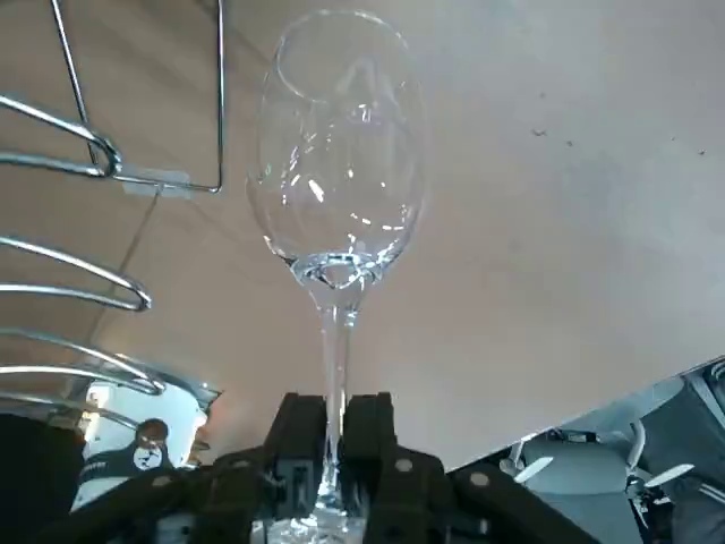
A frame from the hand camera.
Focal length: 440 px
camera-to-brown table at pixel (589, 170) distance: 45 cm
front-most of pixel (511, 278), the goblet cup holder at pixel (79, 160): The goblet cup holder at pixel (79, 160)
farther from lens, pixel (68, 88) or pixel (229, 203): Pixel (229, 203)
depth at pixel (97, 194): 44 cm
